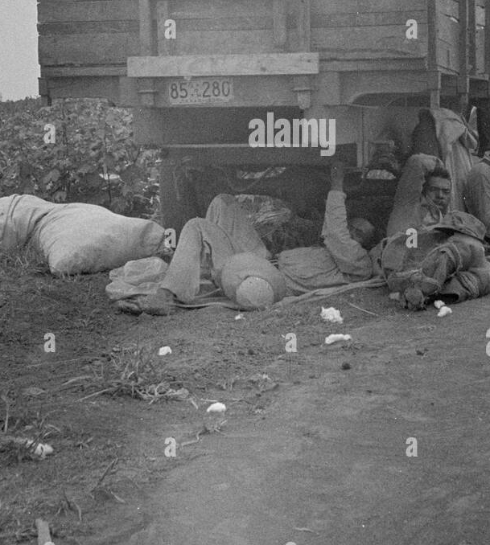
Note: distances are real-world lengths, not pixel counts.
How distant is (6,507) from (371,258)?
375 centimetres

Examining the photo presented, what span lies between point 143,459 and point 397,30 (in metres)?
3.21

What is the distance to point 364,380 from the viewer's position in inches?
175

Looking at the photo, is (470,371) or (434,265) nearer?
(470,371)

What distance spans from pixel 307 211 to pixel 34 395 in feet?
11.6

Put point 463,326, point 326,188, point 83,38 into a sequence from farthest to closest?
1. point 326,188
2. point 83,38
3. point 463,326

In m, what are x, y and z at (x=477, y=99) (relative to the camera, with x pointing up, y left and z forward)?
(1.39, -1.88, 8.12)

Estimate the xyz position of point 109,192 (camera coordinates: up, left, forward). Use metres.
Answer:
(0.65, 1.10, 8.35)

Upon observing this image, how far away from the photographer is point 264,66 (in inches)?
232

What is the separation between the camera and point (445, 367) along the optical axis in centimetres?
459

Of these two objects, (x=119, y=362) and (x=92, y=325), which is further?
(x=92, y=325)

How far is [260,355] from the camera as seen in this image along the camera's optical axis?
4911 mm

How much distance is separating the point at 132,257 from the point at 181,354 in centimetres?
199

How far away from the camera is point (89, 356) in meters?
4.89

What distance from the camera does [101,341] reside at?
5.23m

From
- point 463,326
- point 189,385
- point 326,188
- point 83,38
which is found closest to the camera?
point 189,385

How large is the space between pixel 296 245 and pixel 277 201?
1392 millimetres

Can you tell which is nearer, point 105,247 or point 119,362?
point 119,362

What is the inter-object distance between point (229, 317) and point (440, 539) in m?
2.95

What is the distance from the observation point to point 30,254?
6819 millimetres

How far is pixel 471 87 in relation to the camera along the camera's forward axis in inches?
293

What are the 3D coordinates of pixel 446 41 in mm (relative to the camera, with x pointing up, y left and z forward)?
(1413, -1237, 6141)

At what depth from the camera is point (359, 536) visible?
2885mm
